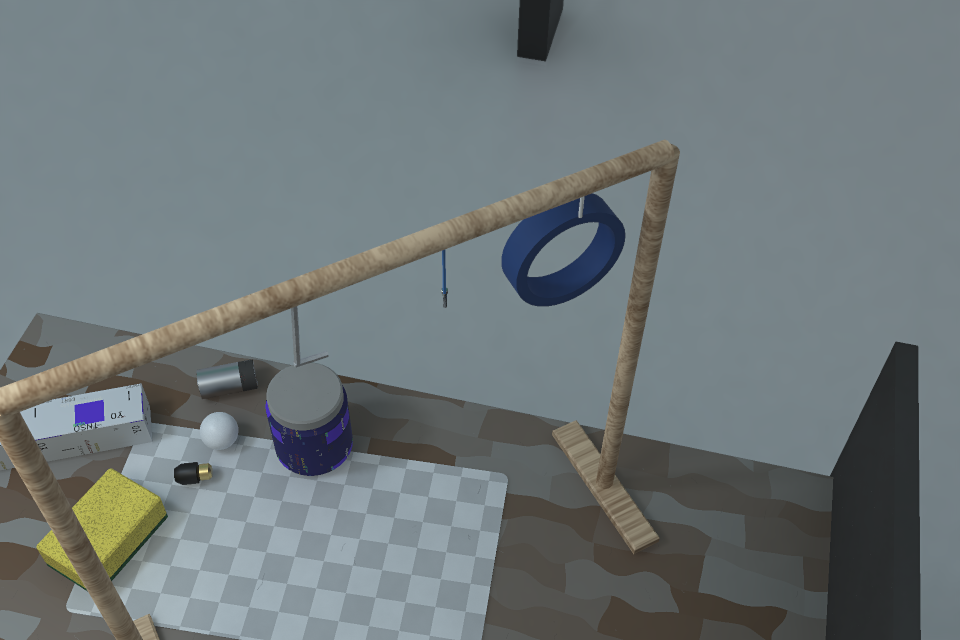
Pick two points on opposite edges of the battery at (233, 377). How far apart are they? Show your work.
True span ~ 6.1 cm
Endpoints: (198, 384), (255, 373)
Span in pixels = sqrt((255 - 198)**2 + (384 - 373)**2) = 58 px
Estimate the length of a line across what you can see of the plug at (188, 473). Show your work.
True span ~ 3.9 cm
Endpoints: (174, 475), (212, 470)
Span in pixels = sqrt((212 - 174)**2 + (475 - 470)**2) = 38 px
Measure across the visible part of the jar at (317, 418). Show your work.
True span ~ 7.9 cm
Endpoints: (269, 425), (348, 414)
Span in pixels = sqrt((348 - 269)**2 + (425 - 414)**2) = 80 px
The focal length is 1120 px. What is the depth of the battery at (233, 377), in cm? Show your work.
Depth = focal length * true span / span in pixels = 1120 * 6.1 / 58 = 117.8 cm
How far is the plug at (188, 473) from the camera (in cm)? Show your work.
Depth = focal length * true span / span in pixels = 1120 * 3.9 / 38 = 114.9 cm
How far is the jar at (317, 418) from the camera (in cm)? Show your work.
Depth = focal length * true span / span in pixels = 1120 * 7.9 / 80 = 110.6 cm
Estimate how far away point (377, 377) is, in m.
2.31
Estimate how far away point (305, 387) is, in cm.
111.3
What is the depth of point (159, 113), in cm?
281.9
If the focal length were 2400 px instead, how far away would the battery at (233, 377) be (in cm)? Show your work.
Depth = focal length * true span / span in pixels = 2400 * 6.1 / 58 = 252.4 cm
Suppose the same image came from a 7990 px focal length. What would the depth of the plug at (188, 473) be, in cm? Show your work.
Depth = focal length * true span / span in pixels = 7990 * 3.9 / 38 = 820.0 cm
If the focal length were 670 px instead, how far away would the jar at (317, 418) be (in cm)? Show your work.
Depth = focal length * true span / span in pixels = 670 * 7.9 / 80 = 66.2 cm
